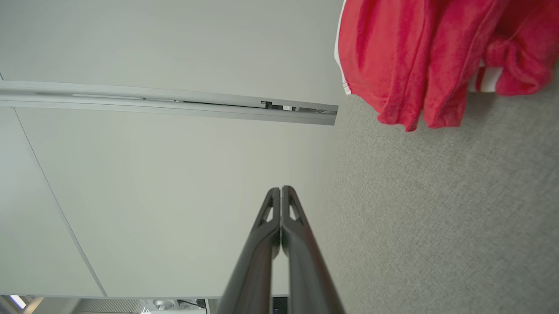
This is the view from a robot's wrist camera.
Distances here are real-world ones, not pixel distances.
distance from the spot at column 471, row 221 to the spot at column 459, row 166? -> Straight line: 3.9 centimeters.
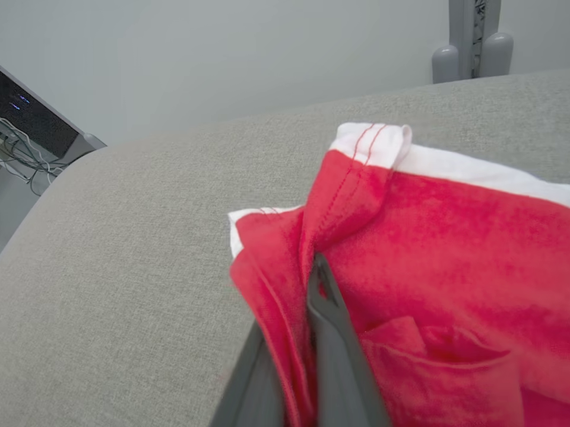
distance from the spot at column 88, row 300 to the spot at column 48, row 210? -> Straight line: 20.8 centimeters.
